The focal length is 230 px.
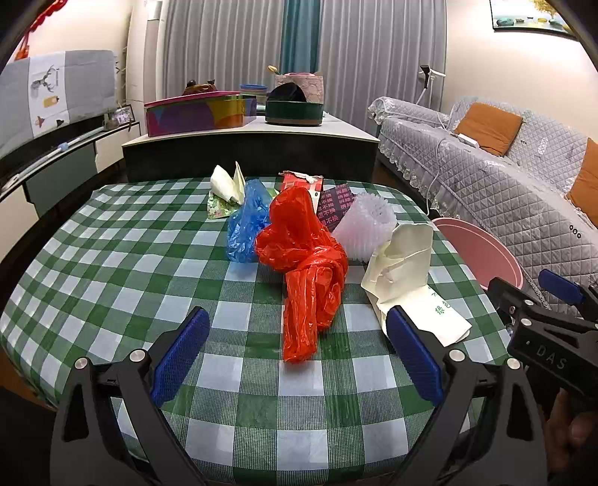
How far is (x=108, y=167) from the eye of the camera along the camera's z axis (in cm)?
113.9

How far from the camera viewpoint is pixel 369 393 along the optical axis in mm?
138

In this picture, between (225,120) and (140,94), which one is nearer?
(225,120)

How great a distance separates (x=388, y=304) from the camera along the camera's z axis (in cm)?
20.6

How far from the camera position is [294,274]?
17.8 cm

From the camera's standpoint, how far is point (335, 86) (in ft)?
5.946

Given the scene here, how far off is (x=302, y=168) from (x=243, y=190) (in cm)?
16.7

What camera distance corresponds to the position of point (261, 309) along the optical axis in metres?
0.200

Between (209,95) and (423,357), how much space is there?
0.499 m

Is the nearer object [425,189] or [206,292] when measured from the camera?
[206,292]

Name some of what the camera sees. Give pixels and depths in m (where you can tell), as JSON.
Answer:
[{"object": "dark purple printed packet", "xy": [335, 208], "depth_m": 0.288}, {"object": "red plastic bag", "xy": [307, 269], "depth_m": 0.177}, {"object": "white foam fruit net", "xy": [368, 228]}, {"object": "blue plastic bag", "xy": [247, 228], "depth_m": 0.231}, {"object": "red carton", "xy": [301, 183]}]

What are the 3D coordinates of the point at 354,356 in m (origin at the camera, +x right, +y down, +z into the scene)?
(0.044, 0.090, 0.165)

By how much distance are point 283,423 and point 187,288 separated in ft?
0.513

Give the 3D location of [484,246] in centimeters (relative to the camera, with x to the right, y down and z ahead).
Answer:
(45.0, 0.7, 42.5)

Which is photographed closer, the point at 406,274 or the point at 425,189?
the point at 406,274

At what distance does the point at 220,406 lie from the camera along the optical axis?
4.85 inches

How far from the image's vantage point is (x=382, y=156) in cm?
159.2

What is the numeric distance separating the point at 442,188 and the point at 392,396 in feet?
3.340
